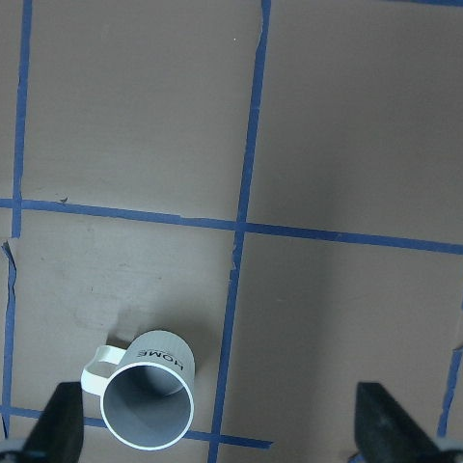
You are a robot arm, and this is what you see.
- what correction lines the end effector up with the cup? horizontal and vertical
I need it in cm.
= left by 5 and down by 15
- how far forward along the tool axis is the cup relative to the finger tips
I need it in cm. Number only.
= 31
